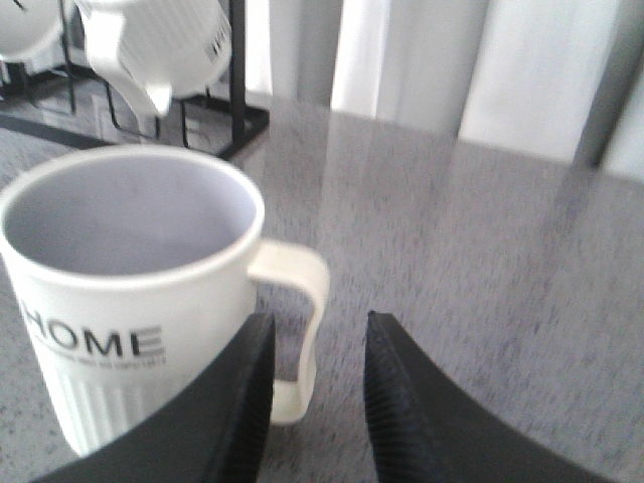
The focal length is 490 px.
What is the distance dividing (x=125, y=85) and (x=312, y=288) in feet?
0.74

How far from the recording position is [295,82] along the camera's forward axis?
21.82 inches

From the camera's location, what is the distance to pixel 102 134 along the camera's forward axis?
16.10 inches

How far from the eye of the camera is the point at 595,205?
0.41 m

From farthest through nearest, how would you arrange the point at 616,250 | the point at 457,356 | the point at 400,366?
the point at 616,250 → the point at 457,356 → the point at 400,366

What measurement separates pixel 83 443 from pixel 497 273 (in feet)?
0.83

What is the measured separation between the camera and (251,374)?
0.09 metres

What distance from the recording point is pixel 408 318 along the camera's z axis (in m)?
0.28

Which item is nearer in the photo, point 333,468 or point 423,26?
point 333,468

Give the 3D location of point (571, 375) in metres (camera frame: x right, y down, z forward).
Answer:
(0.129, 0.075, 0.257)

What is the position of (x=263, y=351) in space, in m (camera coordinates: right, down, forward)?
(-0.010, 0.023, 0.093)

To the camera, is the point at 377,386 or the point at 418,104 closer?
the point at 377,386

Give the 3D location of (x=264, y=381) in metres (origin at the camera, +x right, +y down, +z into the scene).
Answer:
(-0.010, 0.029, 0.096)

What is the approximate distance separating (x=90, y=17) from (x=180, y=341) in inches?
8.81

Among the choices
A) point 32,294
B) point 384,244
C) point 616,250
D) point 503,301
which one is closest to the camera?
point 32,294

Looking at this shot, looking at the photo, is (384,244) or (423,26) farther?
(423,26)

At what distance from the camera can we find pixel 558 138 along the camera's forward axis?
1.543 ft

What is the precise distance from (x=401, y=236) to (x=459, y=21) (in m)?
0.25

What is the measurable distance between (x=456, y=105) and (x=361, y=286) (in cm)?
29.2

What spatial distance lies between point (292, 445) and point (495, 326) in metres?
0.14

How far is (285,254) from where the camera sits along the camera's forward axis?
0.17m

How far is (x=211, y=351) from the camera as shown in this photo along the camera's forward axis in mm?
160

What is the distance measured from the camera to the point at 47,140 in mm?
396
